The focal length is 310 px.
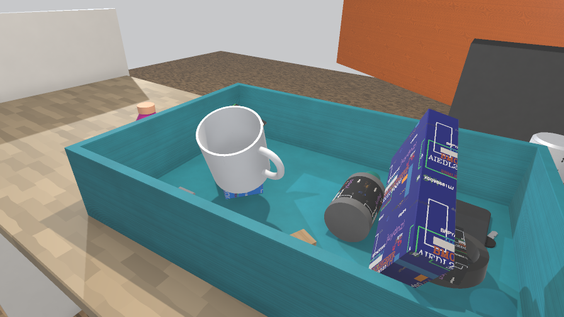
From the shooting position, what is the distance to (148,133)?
0.530 m

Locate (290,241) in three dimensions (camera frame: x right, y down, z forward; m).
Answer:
(0.008, 0.077, 0.286)

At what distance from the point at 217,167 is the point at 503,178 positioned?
475 millimetres

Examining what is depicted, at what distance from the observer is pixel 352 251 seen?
435 millimetres

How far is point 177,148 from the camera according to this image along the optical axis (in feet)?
1.965

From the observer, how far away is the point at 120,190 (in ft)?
1.304

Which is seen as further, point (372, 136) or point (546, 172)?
point (372, 136)

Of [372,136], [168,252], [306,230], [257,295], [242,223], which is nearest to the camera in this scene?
[242,223]

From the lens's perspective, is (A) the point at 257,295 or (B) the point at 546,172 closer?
(A) the point at 257,295

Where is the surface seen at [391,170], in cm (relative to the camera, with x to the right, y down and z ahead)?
(13.7, 1.5, 38.8)

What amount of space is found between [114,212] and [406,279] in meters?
0.383

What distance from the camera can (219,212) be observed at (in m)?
0.319

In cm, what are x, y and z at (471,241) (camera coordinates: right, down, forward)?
(24.5, 10.7, 39.9)

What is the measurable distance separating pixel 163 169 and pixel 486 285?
53.8cm

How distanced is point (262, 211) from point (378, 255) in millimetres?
238

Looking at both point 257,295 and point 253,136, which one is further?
point 253,136

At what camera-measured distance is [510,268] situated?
0.417 metres

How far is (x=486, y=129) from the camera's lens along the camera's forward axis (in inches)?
92.76

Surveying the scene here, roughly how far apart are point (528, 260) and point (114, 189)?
0.536 metres

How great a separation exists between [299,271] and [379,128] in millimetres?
387

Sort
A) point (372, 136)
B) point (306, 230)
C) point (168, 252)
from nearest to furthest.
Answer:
point (168, 252) < point (306, 230) < point (372, 136)

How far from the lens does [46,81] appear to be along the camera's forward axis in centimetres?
97.8

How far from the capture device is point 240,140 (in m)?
0.492
